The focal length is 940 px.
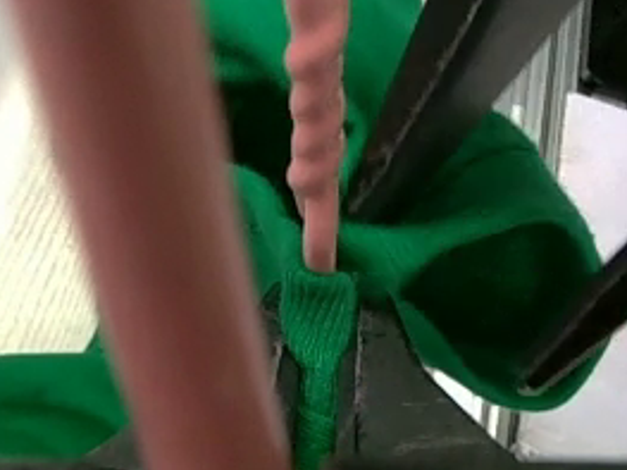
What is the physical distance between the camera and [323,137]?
0.363ft

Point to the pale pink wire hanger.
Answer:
(87, 101)

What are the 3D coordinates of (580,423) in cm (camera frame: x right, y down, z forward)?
(12.2, 8.5, 42.1)

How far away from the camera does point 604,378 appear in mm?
432

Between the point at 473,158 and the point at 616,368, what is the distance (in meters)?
0.31

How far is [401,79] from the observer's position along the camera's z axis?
12.8 cm

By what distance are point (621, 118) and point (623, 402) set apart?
0.15 metres

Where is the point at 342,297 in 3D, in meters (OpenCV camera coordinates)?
(0.004, 0.009, 0.130)

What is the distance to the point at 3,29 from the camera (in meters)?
0.44

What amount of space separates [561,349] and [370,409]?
4.3 centimetres

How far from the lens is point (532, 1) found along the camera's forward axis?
0.418ft

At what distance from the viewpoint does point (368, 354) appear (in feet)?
0.37

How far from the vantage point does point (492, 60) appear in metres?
0.13

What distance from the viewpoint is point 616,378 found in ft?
1.42
